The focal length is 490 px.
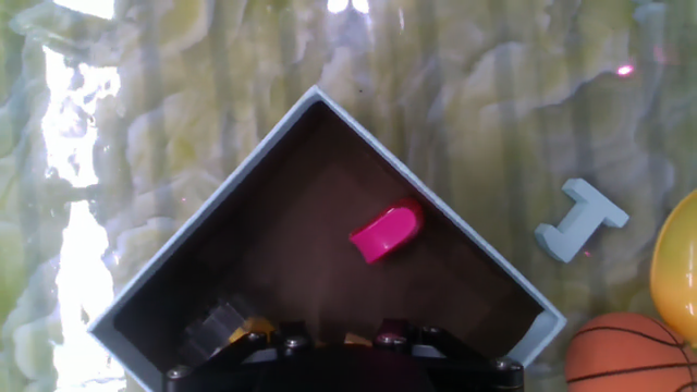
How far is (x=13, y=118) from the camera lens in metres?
0.285

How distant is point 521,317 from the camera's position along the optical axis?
274 millimetres

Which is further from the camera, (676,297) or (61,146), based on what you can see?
(61,146)

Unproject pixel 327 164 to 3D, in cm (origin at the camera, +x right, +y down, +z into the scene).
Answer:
(-1.4, -1.5, 27.8)

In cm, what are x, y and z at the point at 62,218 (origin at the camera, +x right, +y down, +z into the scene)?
(-16.6, 1.5, 28.4)

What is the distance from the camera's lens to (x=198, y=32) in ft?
0.922

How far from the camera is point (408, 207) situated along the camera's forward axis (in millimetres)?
243

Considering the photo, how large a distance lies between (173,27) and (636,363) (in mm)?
291

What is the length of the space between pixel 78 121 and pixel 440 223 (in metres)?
0.214

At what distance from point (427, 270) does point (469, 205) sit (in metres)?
0.044

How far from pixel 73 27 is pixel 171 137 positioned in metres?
0.085

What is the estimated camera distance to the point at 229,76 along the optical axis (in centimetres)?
28.1

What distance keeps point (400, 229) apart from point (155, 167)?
0.478ft

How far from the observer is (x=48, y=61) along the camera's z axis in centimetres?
28.4

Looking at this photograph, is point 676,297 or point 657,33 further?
point 657,33

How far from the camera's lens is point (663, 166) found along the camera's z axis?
273 mm

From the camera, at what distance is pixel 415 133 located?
27.8 cm

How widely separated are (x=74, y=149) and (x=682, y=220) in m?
0.332

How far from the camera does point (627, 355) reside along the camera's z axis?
22.3 cm

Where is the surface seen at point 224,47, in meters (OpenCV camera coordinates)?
(-0.072, -0.082, 0.281)

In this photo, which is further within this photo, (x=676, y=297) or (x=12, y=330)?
(x=12, y=330)
